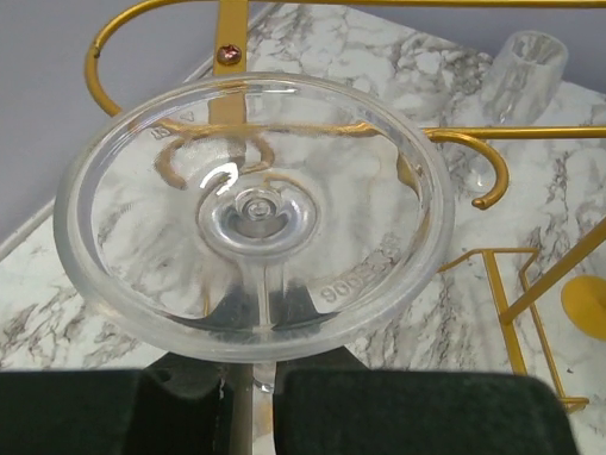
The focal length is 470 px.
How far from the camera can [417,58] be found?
726 millimetres

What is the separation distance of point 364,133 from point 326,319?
47mm

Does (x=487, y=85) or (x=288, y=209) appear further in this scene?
(x=487, y=85)

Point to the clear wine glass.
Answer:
(254, 224)

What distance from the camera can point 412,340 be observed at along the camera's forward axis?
465mm

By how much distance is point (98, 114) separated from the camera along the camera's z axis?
56.6 cm

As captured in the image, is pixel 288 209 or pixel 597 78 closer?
pixel 288 209

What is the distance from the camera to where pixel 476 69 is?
2.346ft

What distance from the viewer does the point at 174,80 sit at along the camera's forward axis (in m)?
0.669

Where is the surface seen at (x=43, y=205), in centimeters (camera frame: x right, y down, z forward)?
(-30.7, -2.6, 54.3)

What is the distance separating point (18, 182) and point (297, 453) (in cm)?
56.9

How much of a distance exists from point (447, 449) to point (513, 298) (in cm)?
51.6

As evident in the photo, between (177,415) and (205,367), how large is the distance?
0.038 metres

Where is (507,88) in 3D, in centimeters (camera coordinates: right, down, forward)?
(20.5, -13.9, 47.1)

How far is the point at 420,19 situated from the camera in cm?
77.6

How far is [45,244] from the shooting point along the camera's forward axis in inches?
20.18

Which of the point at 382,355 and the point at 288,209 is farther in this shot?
the point at 382,355

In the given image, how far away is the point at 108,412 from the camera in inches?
1.26

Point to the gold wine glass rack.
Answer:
(410, 0)
